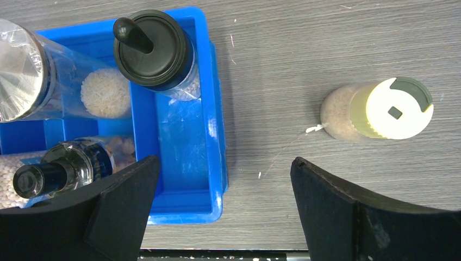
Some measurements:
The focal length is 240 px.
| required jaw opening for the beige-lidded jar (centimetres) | 4 |
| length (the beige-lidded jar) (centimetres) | 11 |
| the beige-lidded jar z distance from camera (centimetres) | 17 |
